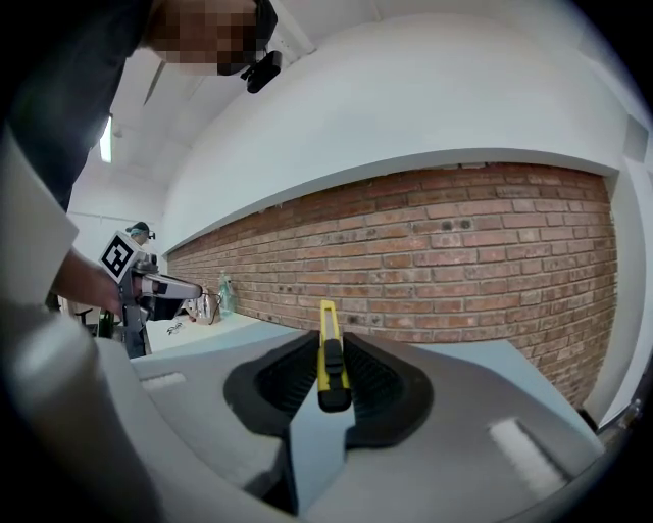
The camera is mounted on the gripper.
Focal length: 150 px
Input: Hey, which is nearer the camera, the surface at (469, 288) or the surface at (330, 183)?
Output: the surface at (469, 288)
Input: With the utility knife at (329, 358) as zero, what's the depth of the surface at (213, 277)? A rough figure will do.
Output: 108 centimetres
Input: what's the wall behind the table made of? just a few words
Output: red brick, with white around it
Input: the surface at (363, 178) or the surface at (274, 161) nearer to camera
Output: the surface at (363, 178)
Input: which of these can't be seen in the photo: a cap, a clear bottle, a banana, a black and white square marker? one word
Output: banana
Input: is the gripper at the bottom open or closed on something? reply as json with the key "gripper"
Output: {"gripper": "closed on something"}
